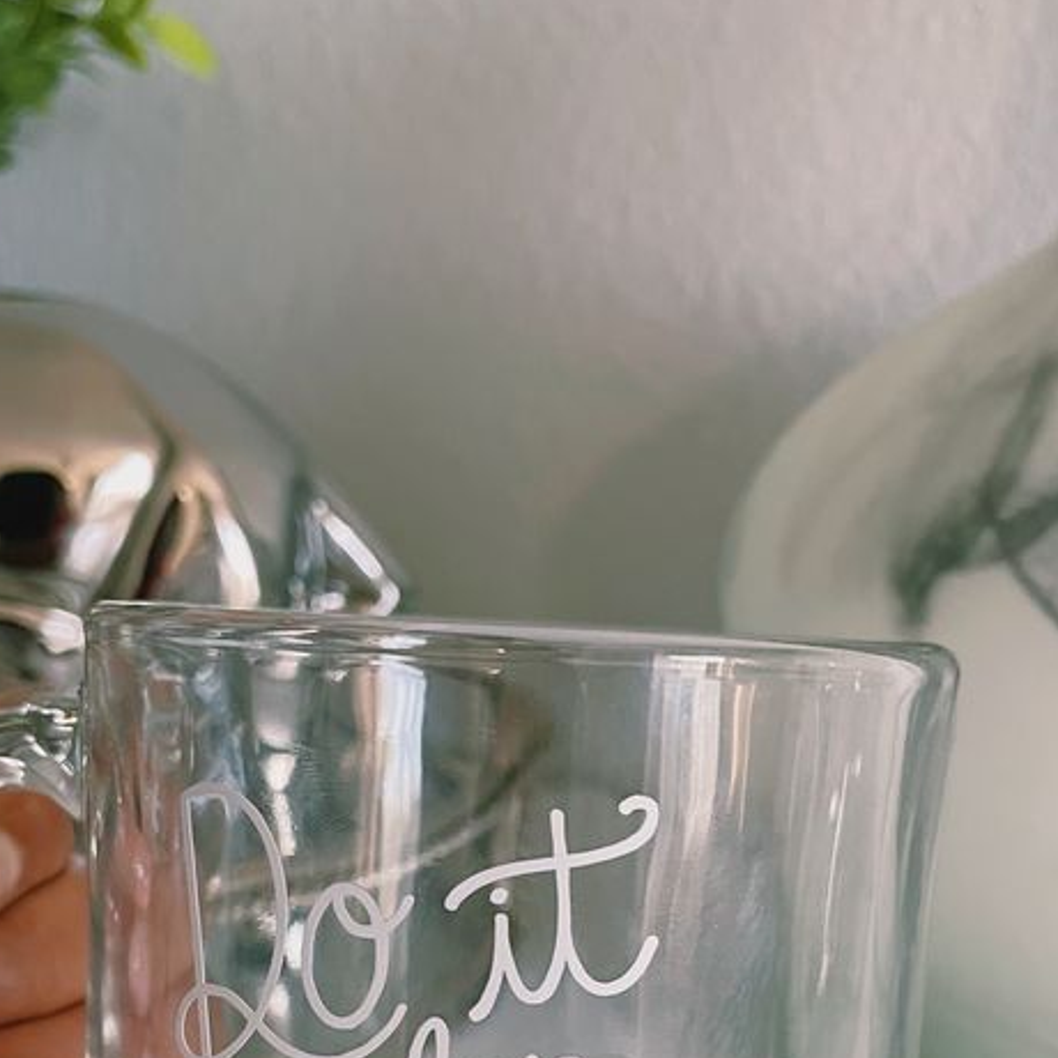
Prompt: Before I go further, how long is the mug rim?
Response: 79 millimeters or so.

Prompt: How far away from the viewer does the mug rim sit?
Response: 241 millimeters from the camera.

